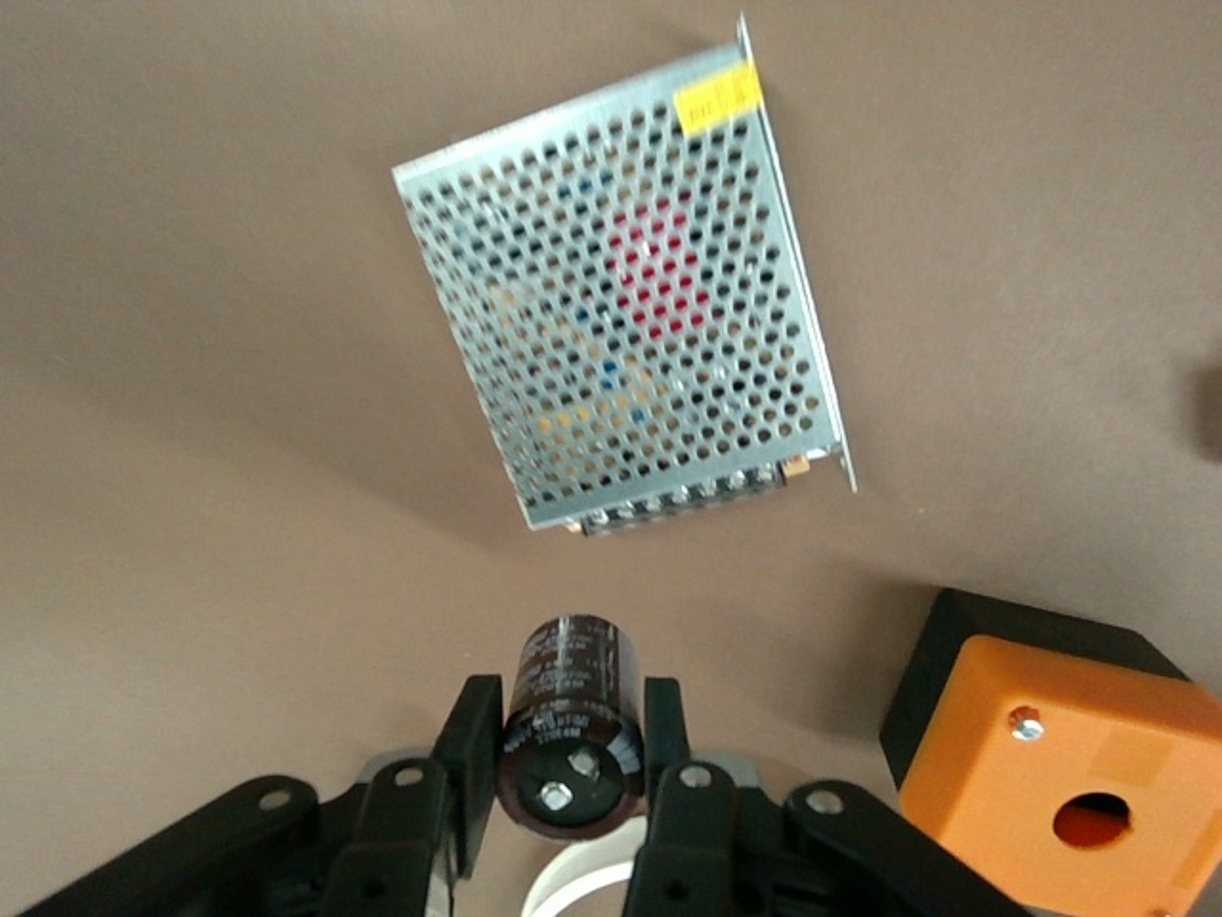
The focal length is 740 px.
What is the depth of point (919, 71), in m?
0.209
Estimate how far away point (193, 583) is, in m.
0.291
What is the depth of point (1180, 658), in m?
0.263
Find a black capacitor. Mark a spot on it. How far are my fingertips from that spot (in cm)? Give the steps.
Where the fingertips would meet: pixel (570, 746), depth ≈ 16.4 cm
Black capacitor: pixel (569, 768), depth ≈ 14.5 cm
Ahead = object depth − fingertip depth = 14.5 − 16.4 = -1.9 cm
Right of the fingertips ≈ 0.1 cm
Down from the fingertips ≈ -0.3 cm
Total distance = √(ahead² + right² + down²) = √((-1.9)² + 0.1² + (-0.3)²) = 1.9 cm
